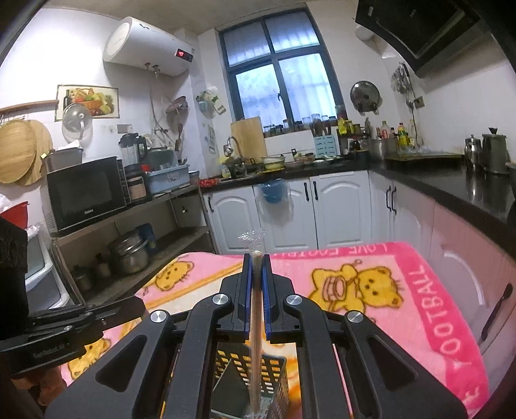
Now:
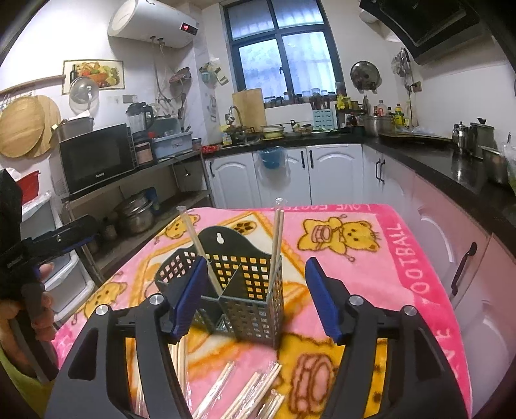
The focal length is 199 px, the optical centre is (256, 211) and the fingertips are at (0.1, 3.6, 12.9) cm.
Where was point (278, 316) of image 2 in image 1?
[281, 409]
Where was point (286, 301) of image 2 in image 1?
[291, 384]
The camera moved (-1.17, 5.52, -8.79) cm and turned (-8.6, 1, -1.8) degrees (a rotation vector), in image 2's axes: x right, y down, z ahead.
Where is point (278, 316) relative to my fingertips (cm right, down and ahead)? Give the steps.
Match in image 1: (281, 409)
Lens distortion: too large to triangulate
Depth: about 25.0 cm
Right of the camera: about 3.1 cm
Down from the camera: about 14.8 cm
Offset = (right, down, depth) - fingertips = (3.1, 14.8, 25.0) - (0.1, 3.6, 12.9) = (3.0, 11.2, 12.1) cm
Between the fingers? no
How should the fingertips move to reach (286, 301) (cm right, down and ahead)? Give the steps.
Match in image 1: (291, 384)
Lens distortion: too large to triangulate
Depth: about 32.0 cm
Right of the camera: about 5.4 cm
Down from the camera: about 15.7 cm
Offset = (right, down, depth) - fingertips = (5.4, 15.7, 32.0) - (0.1, 3.6, 12.9) = (5.3, 12.1, 19.1) cm
Between the fingers? no
